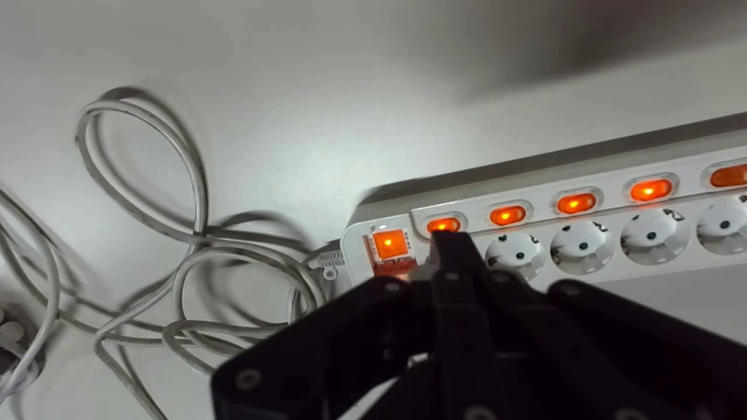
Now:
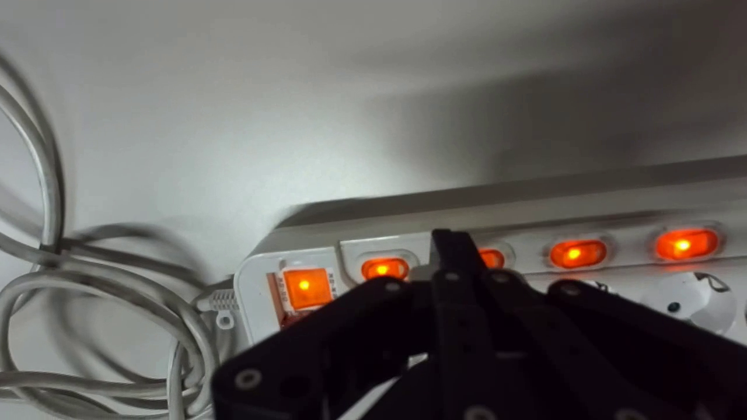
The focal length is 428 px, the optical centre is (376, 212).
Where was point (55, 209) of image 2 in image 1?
[202, 206]
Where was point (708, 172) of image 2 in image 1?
[671, 137]
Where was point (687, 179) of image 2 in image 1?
[656, 143]
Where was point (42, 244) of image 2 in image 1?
[195, 231]
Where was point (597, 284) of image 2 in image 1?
[592, 223]
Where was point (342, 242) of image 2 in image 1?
[412, 210]
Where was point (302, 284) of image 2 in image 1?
[386, 242]
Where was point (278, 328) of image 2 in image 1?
[371, 274]
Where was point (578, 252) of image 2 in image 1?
[576, 202]
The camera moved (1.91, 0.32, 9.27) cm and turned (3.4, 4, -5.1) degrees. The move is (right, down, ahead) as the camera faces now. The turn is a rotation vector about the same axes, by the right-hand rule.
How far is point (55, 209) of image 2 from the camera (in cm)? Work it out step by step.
Same point in image 1: (202, 206)
Lens distortion: small
With the camera's turn undone = (202, 206) rotated by (-3.4, -4, 5.1) degrees = (166, 214)
Shift in x = 166 - 55 = 111 px
Pixels from centre = 166 - 376 = -210 px
Depth = (focal length * move right - pixels from centre * move ahead) / shift = (428 * 1.91 - (-210) * 9.27) / 111 = (817.48 - (-1946.7)) / 111 = 2764.18 / 111 = 24.9 cm
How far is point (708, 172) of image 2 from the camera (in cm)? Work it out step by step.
Same point in image 1: (671, 137)
Lens distortion: small
With the camera's turn undone = (671, 137) rotated by (-3.4, -4, 5.1) degrees = (631, 189)
Shift in x = 631 - 708 = -77 px
Pixels from centre = 631 - 376 = 255 px
Depth = (focal length * move right - pixels from centre * move ahead) / shift = (428 * 1.91 - 255 * 9.27) / (-77) = (817.48 - 2363.85) / (-77) = -1546.37 / (-77) = 20.1 cm
